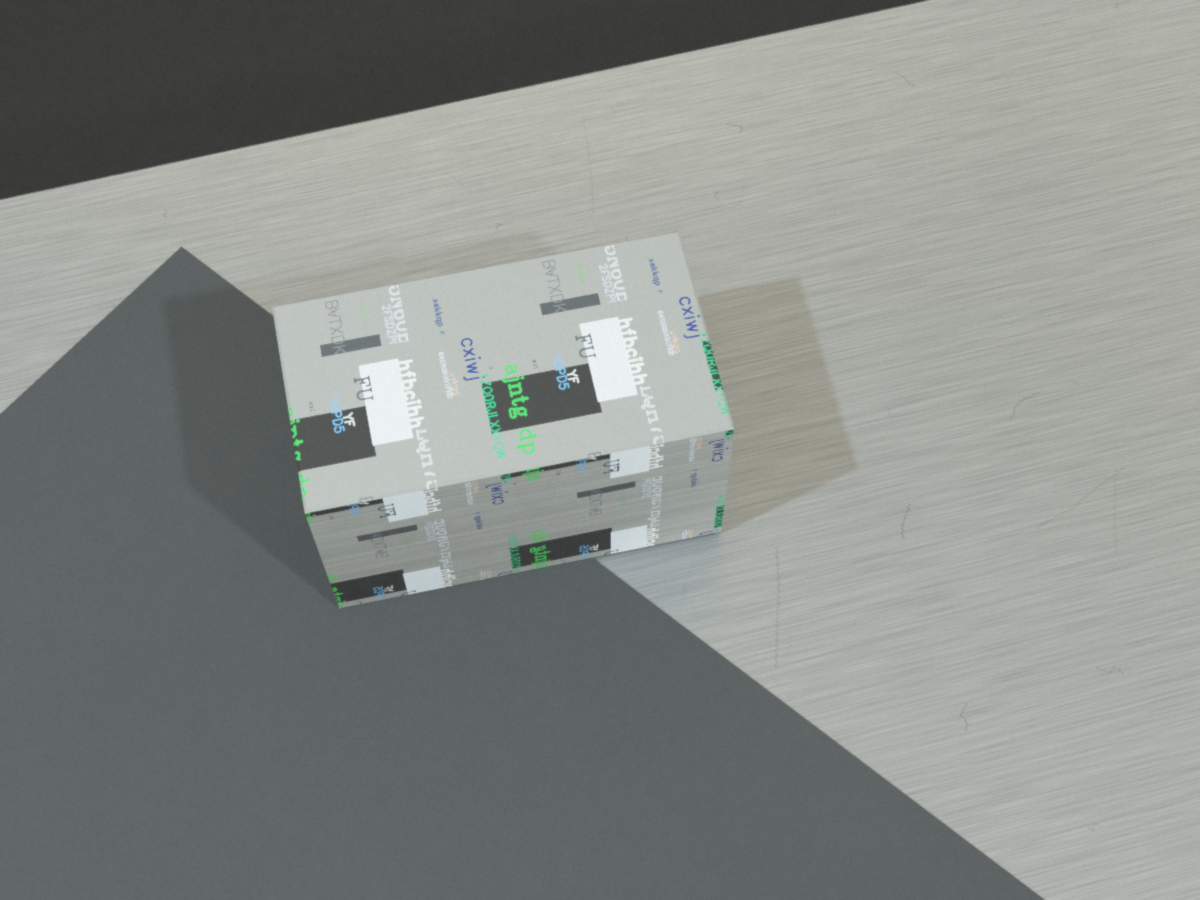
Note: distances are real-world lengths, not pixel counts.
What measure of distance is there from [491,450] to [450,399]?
0.80 inches

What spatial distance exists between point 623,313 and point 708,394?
0.036 meters

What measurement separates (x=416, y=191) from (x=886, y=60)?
17.9cm

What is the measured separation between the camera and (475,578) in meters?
0.580

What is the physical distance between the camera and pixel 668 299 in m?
0.543

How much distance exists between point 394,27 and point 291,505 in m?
1.223

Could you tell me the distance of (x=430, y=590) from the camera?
582 mm

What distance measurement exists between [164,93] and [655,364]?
128.6cm

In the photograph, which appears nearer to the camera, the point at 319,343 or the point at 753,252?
the point at 319,343

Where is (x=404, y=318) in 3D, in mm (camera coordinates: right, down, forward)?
(-57, -39, 540)

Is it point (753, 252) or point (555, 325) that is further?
point (753, 252)

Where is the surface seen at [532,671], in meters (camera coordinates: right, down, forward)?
(-0.021, 0.069, 0.570)

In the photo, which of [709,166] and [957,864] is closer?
[957,864]

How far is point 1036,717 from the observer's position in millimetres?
563

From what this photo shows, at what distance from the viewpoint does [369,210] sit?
0.647 m

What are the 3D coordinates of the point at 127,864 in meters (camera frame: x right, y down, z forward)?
(-0.140, 0.122, 0.544)

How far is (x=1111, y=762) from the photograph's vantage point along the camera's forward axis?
21.93 inches

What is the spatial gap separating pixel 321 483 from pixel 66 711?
0.397 ft

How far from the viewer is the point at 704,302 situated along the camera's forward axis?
0.629 metres

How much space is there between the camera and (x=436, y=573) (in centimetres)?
57.0

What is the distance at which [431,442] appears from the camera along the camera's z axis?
52.2 centimetres
